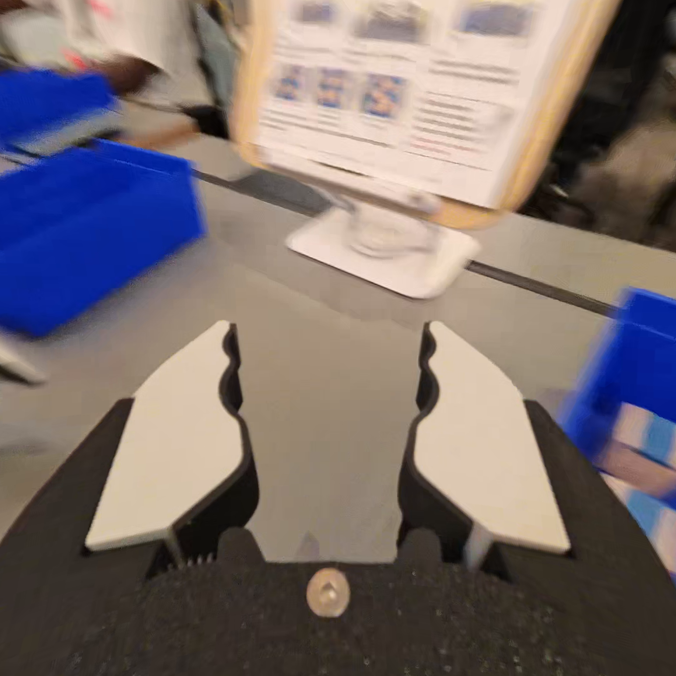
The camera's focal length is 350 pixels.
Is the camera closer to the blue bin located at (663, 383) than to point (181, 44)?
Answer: Yes
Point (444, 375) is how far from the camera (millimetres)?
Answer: 98
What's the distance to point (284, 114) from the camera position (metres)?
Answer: 0.388
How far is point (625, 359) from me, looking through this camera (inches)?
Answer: 11.1
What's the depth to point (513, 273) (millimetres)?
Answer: 453
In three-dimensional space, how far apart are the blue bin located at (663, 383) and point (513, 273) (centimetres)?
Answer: 21.5
